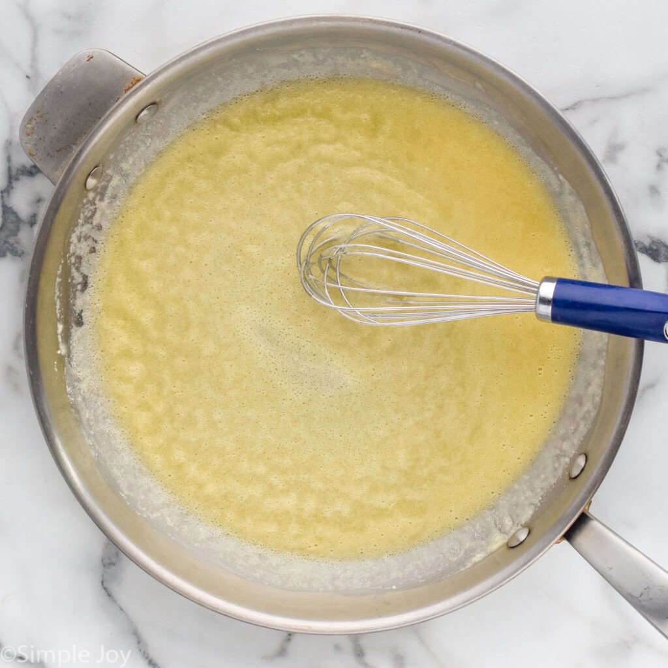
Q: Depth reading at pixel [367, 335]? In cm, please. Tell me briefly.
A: The camera is separated from pixel [367, 335] by 56cm.
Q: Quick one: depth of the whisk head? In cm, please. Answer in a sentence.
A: The estimated depth of the whisk head from the camera is 56cm.
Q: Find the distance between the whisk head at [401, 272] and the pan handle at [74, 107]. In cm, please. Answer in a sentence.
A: Measured point to point, the whisk head at [401, 272] and the pan handle at [74, 107] are 19cm apart.
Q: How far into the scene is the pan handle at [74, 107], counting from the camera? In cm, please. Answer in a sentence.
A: From where the picture was taken, the pan handle at [74, 107] is about 52cm away.
